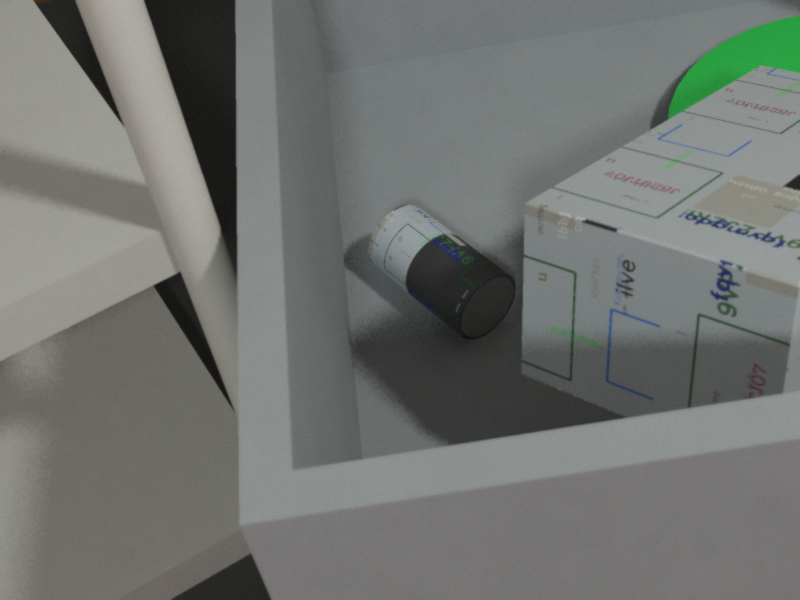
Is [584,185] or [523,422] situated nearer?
[584,185]

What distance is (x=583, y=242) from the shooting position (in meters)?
0.37

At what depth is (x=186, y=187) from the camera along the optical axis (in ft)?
1.06

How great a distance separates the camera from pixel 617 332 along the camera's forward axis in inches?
14.85

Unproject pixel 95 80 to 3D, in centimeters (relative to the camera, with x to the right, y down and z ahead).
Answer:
(-17.5, -12.6, 68.1)

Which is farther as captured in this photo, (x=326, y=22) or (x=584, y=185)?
(x=326, y=22)

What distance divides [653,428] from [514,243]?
28.2 cm

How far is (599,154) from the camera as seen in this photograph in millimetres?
578

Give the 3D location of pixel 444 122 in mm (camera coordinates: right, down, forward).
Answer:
(23, -91, 610)

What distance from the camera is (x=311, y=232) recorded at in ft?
1.36

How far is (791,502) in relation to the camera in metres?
0.28

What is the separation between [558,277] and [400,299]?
156mm

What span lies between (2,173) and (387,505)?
0.580ft

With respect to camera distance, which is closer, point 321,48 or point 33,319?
point 33,319

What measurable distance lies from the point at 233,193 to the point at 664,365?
0.29 metres

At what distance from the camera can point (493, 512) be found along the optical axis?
0.894 feet

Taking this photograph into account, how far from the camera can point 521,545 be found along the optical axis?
0.28 meters
